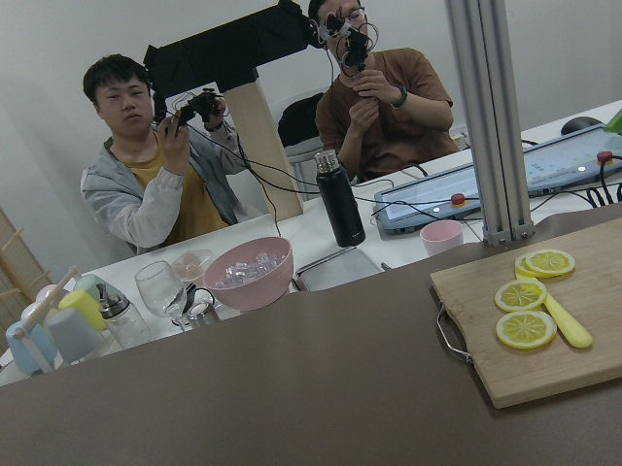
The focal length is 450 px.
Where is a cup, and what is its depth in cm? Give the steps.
Pixel: (441, 235)
Opposite edges: (422, 243), (462, 227)
Size in the image = sqrt((462 - 422)^2 + (243 - 227)^2) = 43 px
Physical size ≈ 8.0 cm
Depth = focal length * physical size / size in the image = 450 * 8.0 / 43 = 83.7 cm
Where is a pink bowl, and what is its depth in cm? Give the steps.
Pixel: (249, 296)
Opposite edges: (211, 291), (292, 259)
Size in the image = sqrt((292 - 211)^2 + (291 - 259)^2) = 87 px
Physical size ≈ 17.0 cm
Depth = focal length * physical size / size in the image = 450 * 17.0 / 87 = 87.9 cm
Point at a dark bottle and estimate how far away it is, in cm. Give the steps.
Pixel: (333, 183)
Opposite edges: (324, 203), (352, 194)
Size in the image = sqrt((352 - 324)^2 + (203 - 194)^2) = 29 px
Physical size ≈ 6.5 cm
Depth = focal length * physical size / size in the image = 450 * 6.5 / 29 = 100.9 cm
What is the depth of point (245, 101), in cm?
118.5
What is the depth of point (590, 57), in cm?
241.3
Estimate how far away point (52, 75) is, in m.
2.323
